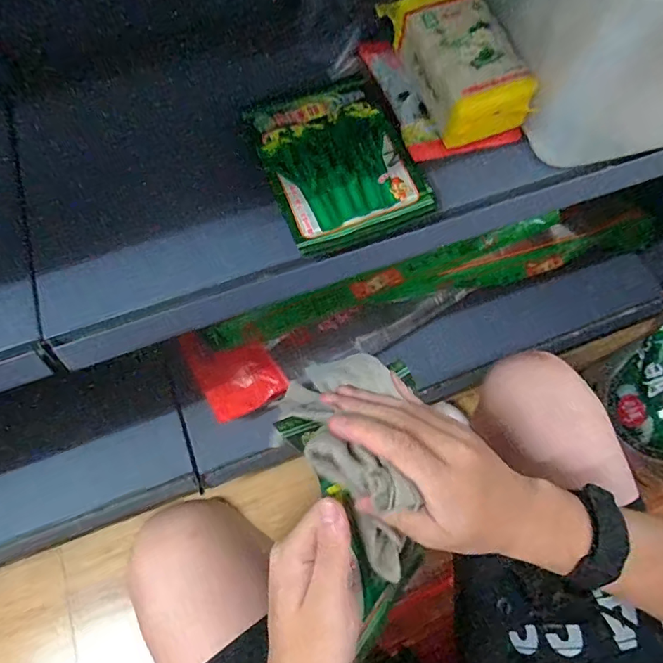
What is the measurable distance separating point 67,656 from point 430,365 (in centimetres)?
80.1

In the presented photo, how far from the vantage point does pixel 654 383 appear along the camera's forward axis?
676 millimetres

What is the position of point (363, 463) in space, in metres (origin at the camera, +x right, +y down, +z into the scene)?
(0.018, 0.076, 0.270)

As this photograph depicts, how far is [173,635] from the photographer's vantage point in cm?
37.5

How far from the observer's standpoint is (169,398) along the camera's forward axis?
815mm

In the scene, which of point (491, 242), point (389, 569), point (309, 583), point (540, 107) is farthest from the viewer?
point (491, 242)

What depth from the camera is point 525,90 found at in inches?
17.32

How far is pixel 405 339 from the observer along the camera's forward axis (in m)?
0.838

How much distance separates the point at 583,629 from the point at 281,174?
1.582 ft

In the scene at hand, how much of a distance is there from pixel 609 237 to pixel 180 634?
34.76 inches

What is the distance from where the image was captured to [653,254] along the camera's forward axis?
0.847m

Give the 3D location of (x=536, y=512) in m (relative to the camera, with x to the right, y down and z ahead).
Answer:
(0.132, 0.117, 0.300)

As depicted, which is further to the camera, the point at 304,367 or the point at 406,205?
the point at 304,367

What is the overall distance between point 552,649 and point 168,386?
0.651m

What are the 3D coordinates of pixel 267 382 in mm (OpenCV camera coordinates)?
(-102, 81, 753)

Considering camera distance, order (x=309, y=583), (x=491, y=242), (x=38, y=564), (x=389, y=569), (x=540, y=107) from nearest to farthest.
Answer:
(x=309, y=583) < (x=389, y=569) < (x=540, y=107) < (x=491, y=242) < (x=38, y=564)

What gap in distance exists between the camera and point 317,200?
439 mm

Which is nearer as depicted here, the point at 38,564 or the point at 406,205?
the point at 406,205

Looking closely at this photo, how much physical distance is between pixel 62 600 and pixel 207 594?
622 mm

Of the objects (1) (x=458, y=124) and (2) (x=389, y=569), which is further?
(1) (x=458, y=124)

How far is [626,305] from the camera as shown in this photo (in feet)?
2.929

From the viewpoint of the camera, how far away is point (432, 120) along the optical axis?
1.553 ft

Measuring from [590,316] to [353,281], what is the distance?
1.646 ft
